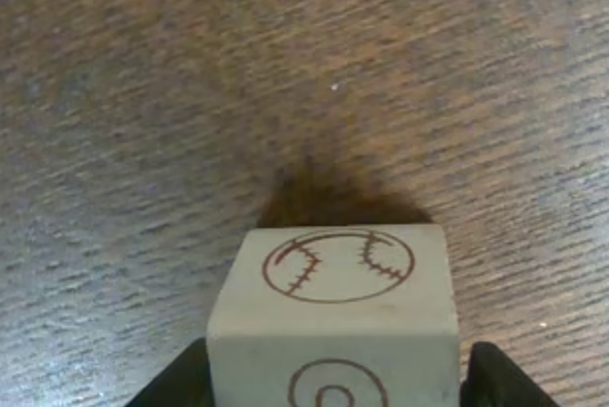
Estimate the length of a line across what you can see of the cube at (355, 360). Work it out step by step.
True size: about 3.0 cm
Edges: (211, 363), (457, 359)
Size in the image = sqrt((457 - 211)^2 + (363 - 359)^2) = 246 px
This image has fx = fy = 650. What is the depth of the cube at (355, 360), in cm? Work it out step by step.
Depth = focal length * true size / size in the image = 650 * 3.0 / 246 = 7.9 cm
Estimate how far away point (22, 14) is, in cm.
9.7
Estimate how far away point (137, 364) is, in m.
0.115
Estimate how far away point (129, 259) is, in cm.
10.9
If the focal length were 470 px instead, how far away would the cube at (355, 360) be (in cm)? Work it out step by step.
Depth = focal length * true size / size in the image = 470 * 3.0 / 246 = 5.7 cm
